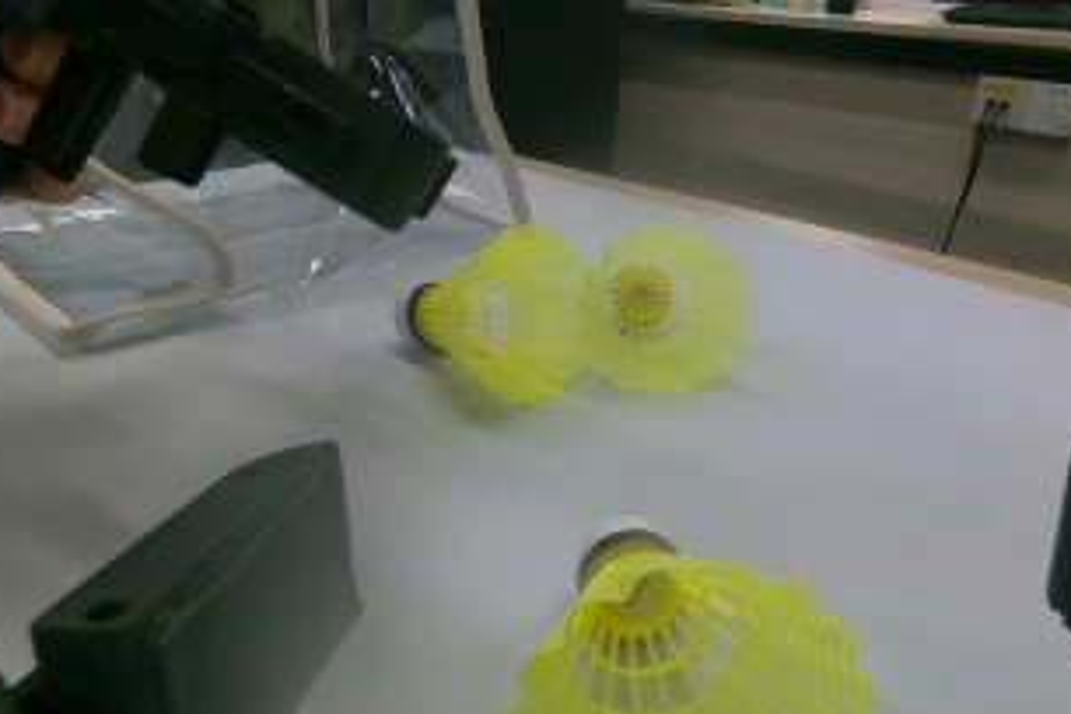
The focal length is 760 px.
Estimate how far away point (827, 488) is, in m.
0.243
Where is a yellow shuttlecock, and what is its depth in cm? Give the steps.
Pixel: (666, 285)
Endpoints: (666, 225), (666, 393)
Size in the image = 393 - 225 = 168 px
Real size: about 6.3 cm
Depth = focal length * real size / size in the image = 760 * 6.3 / 168 = 28.5 cm
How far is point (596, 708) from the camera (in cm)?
16.3
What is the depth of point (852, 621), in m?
0.194
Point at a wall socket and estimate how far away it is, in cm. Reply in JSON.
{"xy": [1048, 103], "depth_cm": 122.2}
